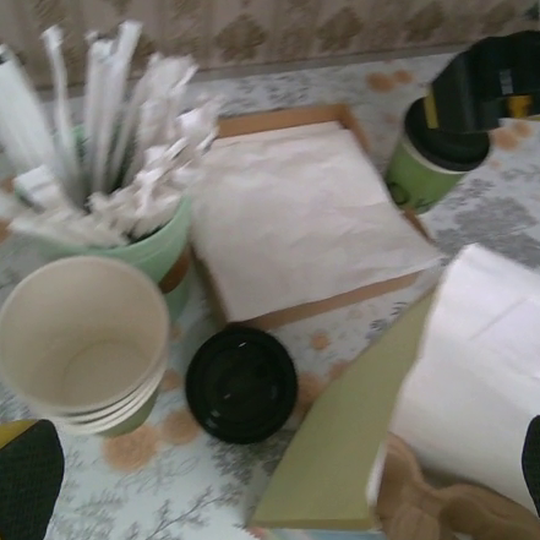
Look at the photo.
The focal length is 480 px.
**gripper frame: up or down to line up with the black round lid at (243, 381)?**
For pointing at the black round lid at (243, 381), the required vertical shift in gripper coordinates is down.

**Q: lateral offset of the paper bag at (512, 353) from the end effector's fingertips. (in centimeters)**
It's 10.4 centimeters to the right.

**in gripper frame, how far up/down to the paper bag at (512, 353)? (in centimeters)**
The gripper's vertical error to the paper bag at (512, 353), expressed in its own frame, is 6.1 centimeters down.

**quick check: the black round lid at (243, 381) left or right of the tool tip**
The answer is left.

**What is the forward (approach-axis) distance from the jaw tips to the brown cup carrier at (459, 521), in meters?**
0.171 meters in the pointing direction.

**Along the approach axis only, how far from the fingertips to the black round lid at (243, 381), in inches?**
About 9.5 inches.

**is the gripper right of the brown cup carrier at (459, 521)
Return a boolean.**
false

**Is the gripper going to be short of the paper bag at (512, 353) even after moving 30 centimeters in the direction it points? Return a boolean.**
false

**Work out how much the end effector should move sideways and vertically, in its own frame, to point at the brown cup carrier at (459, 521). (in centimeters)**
Go 13.3 centimeters to the right and 26.2 centimeters down.

